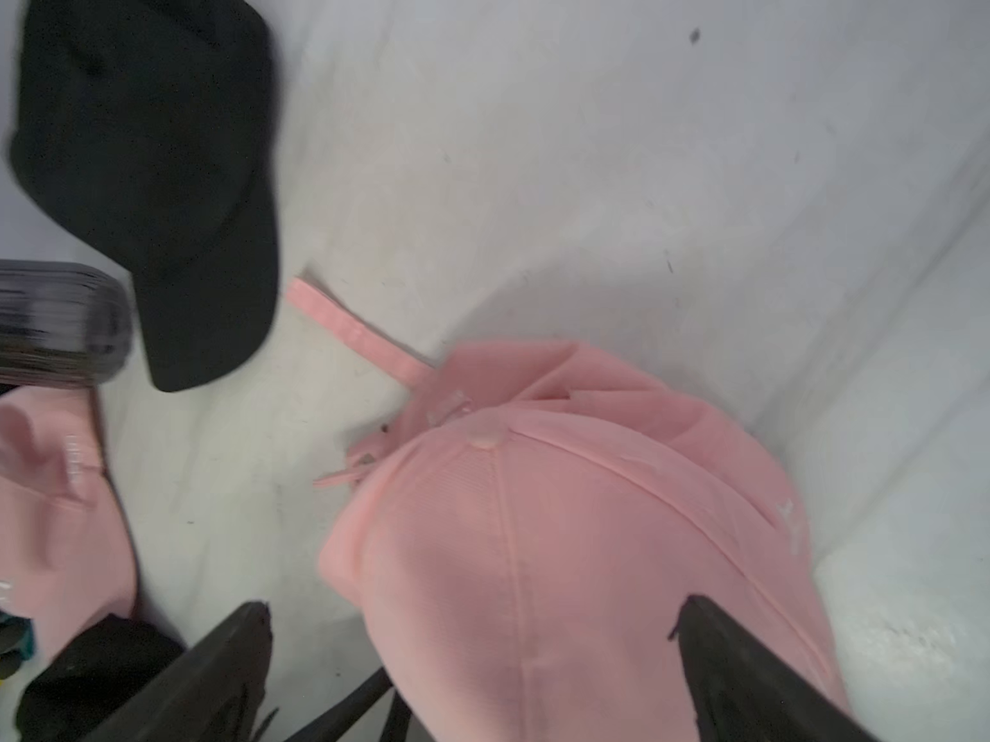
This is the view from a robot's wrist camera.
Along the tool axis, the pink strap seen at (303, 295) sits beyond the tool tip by 9 inches.
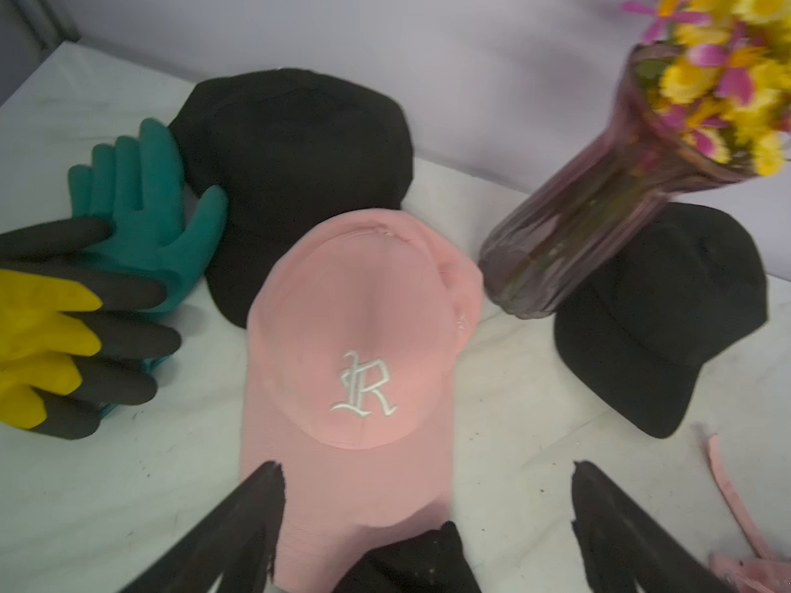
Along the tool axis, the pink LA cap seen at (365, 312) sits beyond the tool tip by 5 inches.
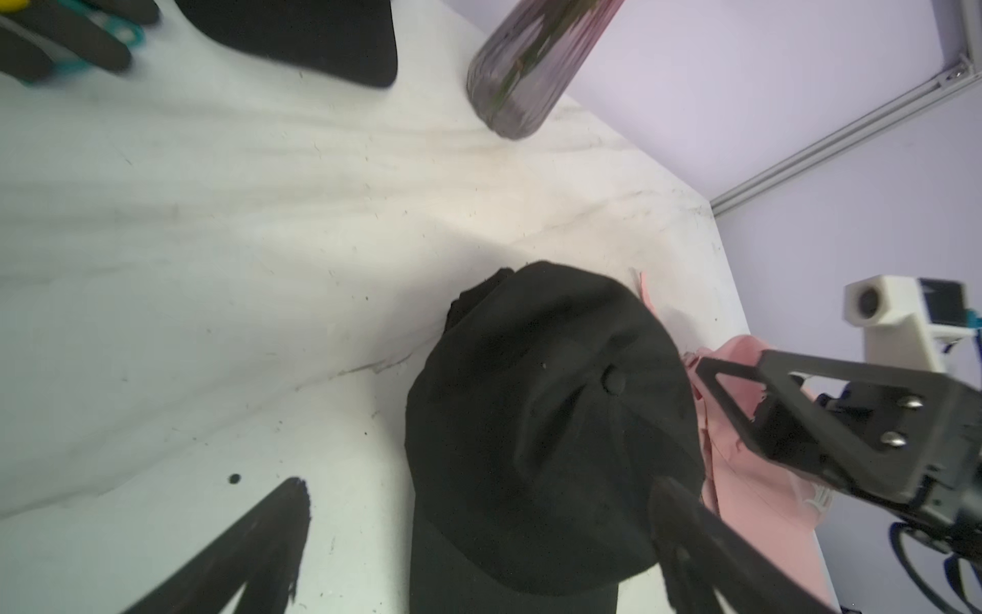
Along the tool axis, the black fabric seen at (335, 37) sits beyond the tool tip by 12 inches.
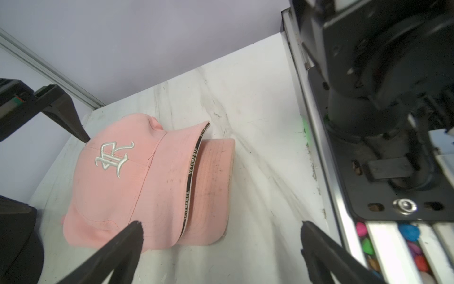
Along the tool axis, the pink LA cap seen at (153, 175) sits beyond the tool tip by 4 inches.
